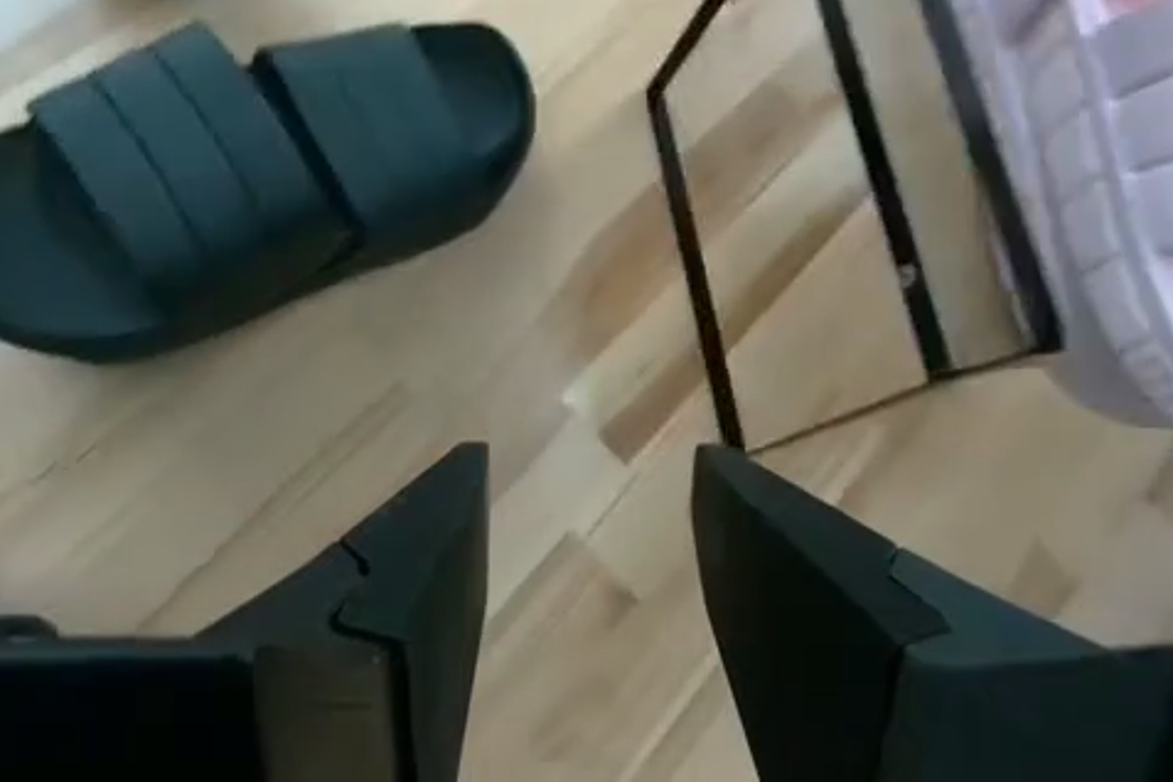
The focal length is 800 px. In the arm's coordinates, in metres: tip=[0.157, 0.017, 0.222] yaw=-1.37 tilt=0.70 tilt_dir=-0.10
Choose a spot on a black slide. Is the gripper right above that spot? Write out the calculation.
Black slide: pixel (202, 188)
Where the gripper would land: (415, 566)
Error right in the image ≈ -0.089 m
Error up in the image ≈ 0.120 m
Image right, in the arm's axes = (cos(yaw), sin(yaw)) = (cos(-1.37), sin(-1.37)) = (0.199, -0.980)
Image up, in the arm's axes = (-sin(yaw), cos(yaw)) = (0.980, 0.199)
Move = error right * image right + error up * image up = -0.089 * (0.199, -0.980) + 0.120 * (0.980, 0.199) = (0.100, 0.111) m
New position = tip + move = (0.157, 0.017) + (0.100, 0.111) = (0.257, 0.128) m
Length of the move = sqrt(0.100^2 + 0.111^2) = 0.149 m
Lined up (within 0.02 m)? 0.149 >= 0.02, so no
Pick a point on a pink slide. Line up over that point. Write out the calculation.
Pink slide: pixel (1132, 11)
Where the gripper would land: (415, 566)
Error right in the image ≈ 0.160 m
Error up in the image ≈ 0.135 m
Image right, in the arm's axes = (cos(yaw), sin(yaw)) = (cos(-1.37), sin(-1.37)) = (0.199, -0.980)
Image up, in the arm's axes = (-sin(yaw), cos(yaw)) = (0.980, 0.199)
Move = error right * image right + error up * image up = 0.160 * (0.199, -0.980) + 0.135 * (0.980, 0.199) = (0.164, -0.130) m
New position = tip + move = (0.157, 0.017) + (0.164, -0.130) = (0.321, -0.113) m
Length of the move = sqrt(0.164^2 + (-0.130)^2) = 0.209 m
Lined up before moving (within 0.02 m)? 0.209 >= 0.02, so no
